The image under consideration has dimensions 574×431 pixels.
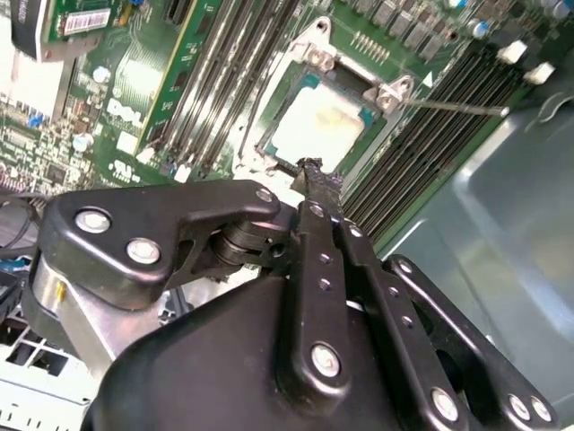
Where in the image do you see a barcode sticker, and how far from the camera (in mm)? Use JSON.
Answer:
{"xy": [91, 20], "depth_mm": 145}

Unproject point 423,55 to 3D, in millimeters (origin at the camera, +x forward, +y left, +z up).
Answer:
(184, -72, 82)

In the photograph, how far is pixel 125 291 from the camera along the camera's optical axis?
6.6 centimetres

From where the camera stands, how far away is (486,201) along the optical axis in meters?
0.20

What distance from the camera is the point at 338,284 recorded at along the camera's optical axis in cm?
8.6

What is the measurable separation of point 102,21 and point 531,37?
209mm

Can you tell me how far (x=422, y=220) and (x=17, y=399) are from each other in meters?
0.29

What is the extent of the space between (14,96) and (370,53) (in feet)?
0.65

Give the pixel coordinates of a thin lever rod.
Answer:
(452, 106)

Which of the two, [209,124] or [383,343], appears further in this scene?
[209,124]

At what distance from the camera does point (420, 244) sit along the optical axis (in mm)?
228

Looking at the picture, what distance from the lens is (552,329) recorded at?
0.14m

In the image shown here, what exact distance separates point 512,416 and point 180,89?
192 mm

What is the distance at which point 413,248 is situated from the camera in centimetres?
23.2

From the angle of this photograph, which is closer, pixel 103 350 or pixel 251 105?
pixel 103 350

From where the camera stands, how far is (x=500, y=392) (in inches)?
3.25

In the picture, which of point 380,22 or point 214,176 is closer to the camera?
point 380,22

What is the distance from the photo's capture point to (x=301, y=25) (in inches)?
7.15

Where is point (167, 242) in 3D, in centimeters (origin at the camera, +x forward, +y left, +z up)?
(7.5, 2.5, -0.6)
